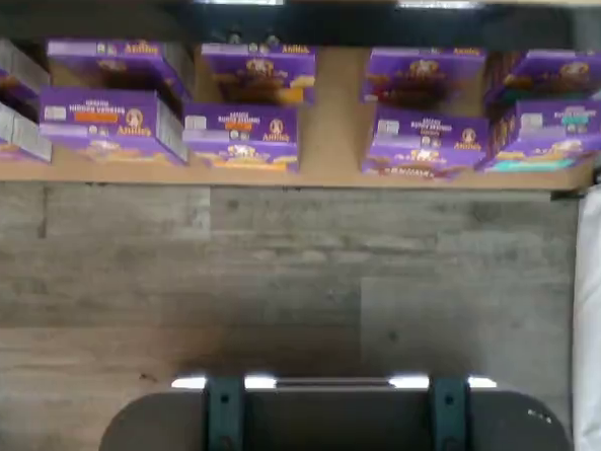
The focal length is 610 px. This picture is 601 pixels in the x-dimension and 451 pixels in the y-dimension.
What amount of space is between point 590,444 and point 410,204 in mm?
477

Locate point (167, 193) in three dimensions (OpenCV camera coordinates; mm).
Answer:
(-218, -53, 1013)

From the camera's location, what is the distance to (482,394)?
644 mm

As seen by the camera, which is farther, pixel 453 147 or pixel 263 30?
pixel 453 147

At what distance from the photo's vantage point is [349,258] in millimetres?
1002

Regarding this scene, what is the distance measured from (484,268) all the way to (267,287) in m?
0.360

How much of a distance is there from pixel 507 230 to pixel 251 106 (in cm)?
49.9

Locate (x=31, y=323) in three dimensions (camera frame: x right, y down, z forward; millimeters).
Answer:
(-434, 159, 1002)

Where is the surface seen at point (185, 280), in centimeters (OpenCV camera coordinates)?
(-18.8, 9.0, 100.4)

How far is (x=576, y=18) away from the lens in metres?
0.305

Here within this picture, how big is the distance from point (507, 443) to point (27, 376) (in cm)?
74.9

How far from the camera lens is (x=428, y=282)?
99.7cm

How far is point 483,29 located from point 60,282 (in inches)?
33.97

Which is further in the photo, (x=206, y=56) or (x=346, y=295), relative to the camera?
(x=346, y=295)

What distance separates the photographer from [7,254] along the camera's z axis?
1.011 meters

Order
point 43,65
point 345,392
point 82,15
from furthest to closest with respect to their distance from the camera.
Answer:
point 43,65
point 345,392
point 82,15

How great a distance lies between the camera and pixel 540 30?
1.043 feet

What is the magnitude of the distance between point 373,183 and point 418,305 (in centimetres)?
21.8

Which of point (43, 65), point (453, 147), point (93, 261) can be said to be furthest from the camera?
point (93, 261)

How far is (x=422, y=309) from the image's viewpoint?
0.995 meters

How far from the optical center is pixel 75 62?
2.537 ft

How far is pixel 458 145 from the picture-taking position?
736 millimetres
